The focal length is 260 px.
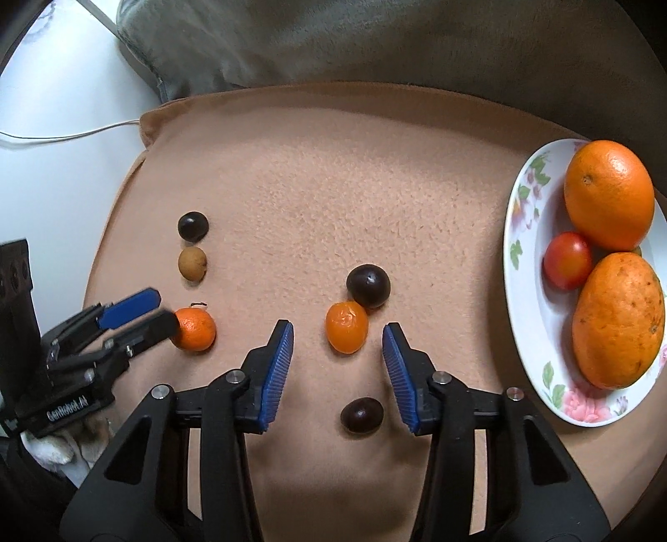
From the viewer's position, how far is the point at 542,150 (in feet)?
0.350

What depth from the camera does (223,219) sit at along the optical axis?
0.650 ft

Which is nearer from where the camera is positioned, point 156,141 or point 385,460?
point 385,460

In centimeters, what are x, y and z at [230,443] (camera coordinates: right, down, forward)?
(-2.6, 4.5, 4.9)

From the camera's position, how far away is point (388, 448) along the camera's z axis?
12.1cm

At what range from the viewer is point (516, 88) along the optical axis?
0.106 meters

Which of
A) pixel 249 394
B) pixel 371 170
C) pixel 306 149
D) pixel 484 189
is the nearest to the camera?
pixel 249 394

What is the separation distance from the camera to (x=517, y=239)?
0.107 m

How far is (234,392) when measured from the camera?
6.9 cm

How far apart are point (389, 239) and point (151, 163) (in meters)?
0.334

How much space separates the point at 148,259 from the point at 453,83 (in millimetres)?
317

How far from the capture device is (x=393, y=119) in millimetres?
171

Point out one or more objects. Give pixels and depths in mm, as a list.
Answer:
- wrinkled orange (346, 328): 131 mm
- plate (526, 267): 107 mm

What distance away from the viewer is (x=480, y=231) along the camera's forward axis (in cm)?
13.7

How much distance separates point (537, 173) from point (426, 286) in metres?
0.098

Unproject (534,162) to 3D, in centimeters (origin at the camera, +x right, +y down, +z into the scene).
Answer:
(11.6, -5.9, 10.8)

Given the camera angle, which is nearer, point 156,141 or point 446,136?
point 446,136

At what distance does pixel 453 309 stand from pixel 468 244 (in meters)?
0.039
